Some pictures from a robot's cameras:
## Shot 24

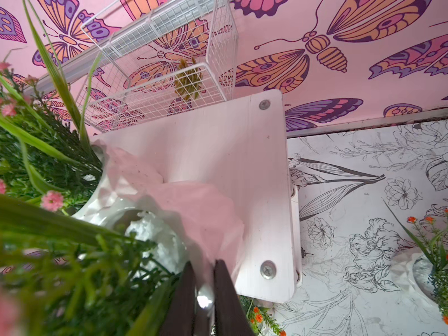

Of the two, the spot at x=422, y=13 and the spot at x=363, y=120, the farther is the spot at x=363, y=120.
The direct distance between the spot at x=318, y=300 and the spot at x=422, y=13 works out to 50.7 centimetres.
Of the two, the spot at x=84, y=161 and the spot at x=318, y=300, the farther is the spot at x=318, y=300.
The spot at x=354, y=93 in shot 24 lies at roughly 47.6 centimetres from the camera.
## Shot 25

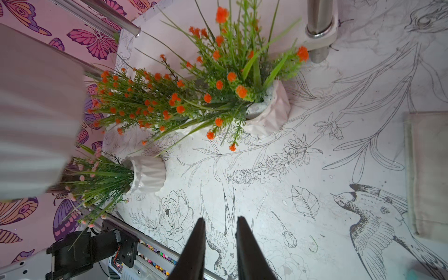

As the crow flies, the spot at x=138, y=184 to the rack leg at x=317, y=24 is 41.3 centimetres.
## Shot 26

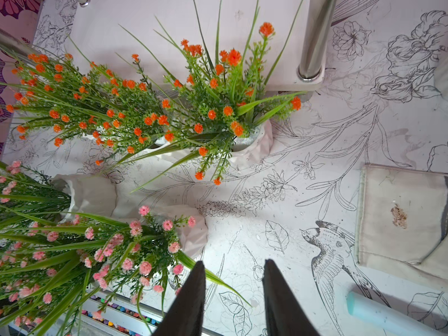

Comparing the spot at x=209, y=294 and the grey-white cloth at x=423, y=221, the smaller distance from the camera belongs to the grey-white cloth at x=423, y=221.
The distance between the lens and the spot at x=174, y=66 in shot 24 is 43.2 centimetres.
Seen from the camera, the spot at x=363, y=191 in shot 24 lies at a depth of 46.7 centimetres.
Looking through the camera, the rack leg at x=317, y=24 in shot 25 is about 18.7 centimetres away.
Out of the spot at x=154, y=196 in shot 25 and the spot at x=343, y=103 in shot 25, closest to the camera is the spot at x=343, y=103 in shot 25.
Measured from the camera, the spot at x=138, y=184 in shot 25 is 35.9 centimetres away.
